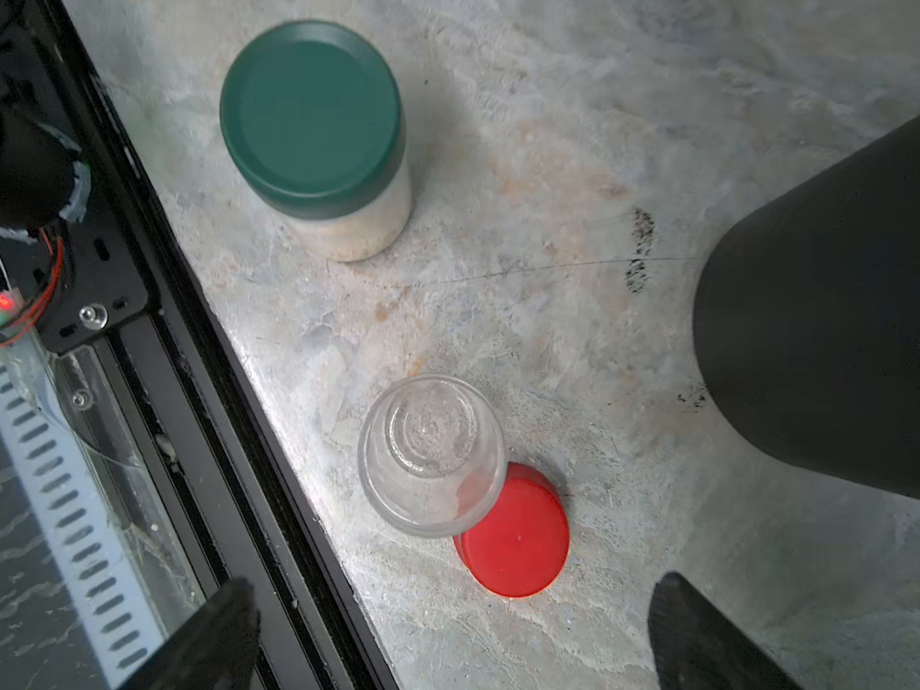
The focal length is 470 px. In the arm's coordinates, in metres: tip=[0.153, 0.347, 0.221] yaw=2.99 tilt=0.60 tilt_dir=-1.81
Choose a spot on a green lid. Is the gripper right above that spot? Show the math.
Green lid: at (309, 100)
Going straight down, the gripper lands at: (426, 462)
Gap right in the picture ≈ -0.057 m
Gap up in the picture ≈ 0.163 m
Picture right, in the arm's axes = (cos(yaw), sin(yaw)) = (cos(2.99), sin(2.99)) = (-0.989, 0.151)
Picture up, in the arm's axes = (-sin(yaw), cos(yaw)) = (-0.151, -0.989)
Move = gap right * picture right + gap up * picture up = -0.057 * (-0.989, 0.151) + 0.163 * (-0.151, -0.989) = (0.032, -0.170) m
Goal = tip + move = (0.153, 0.347) + (0.032, -0.170) = (0.185, 0.177) m
Length of the move = sqrt(0.032^2 + (-0.170)^2) = 0.173 m
Lined up (within 0.02 m)? 0.173 >= 0.02, so no
